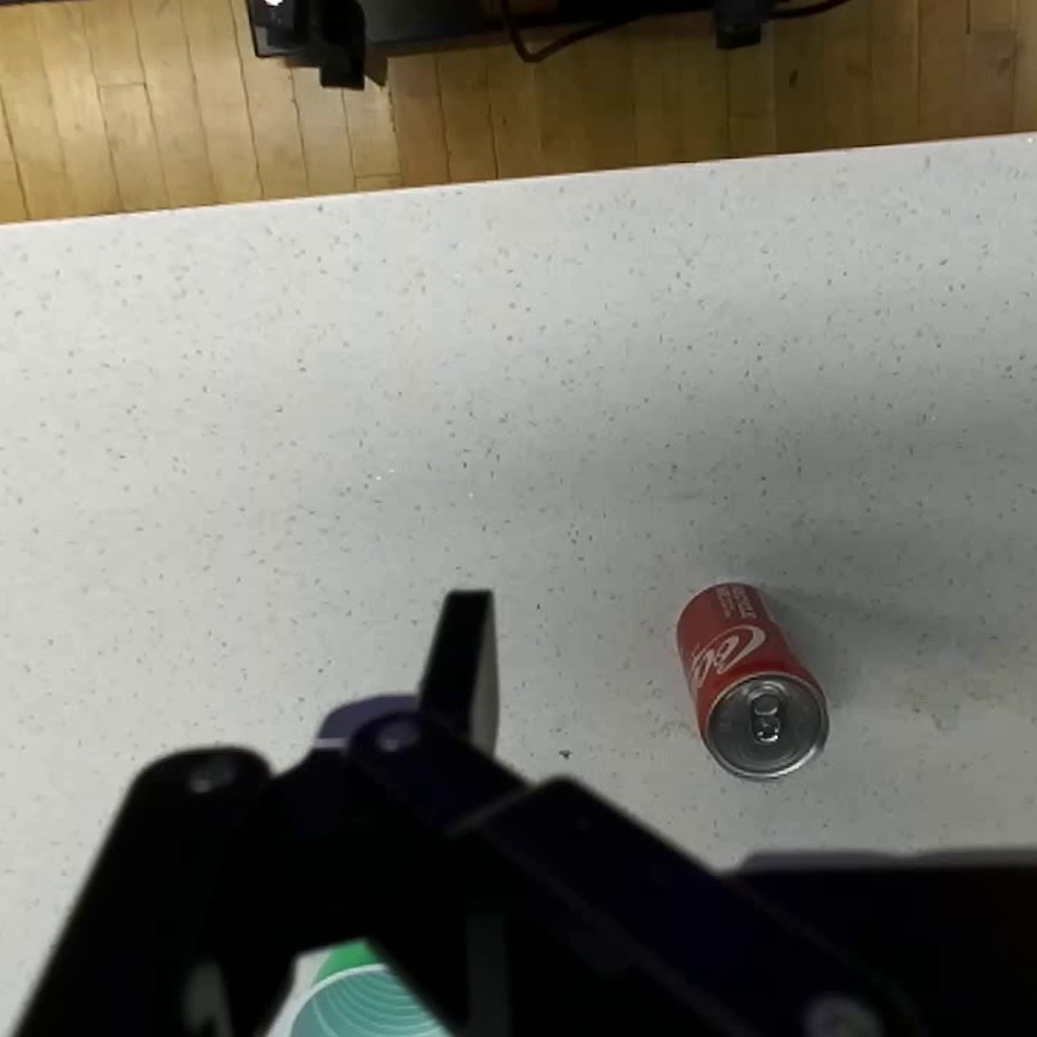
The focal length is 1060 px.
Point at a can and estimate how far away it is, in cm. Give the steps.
Position in the image: (759, 700)
Edge pixels: (697, 713), (792, 651)
Apparent size = √((792 - 697)² + (713 - 651)²) = 113 px
Physical size ≈ 4.9 cm
Depth = focal length · physical size / apparent size = 1060 · 4.9 / 113 = 46.0 cm
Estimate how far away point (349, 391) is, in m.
0.506
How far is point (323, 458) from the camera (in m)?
0.515
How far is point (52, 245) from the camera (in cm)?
48.1
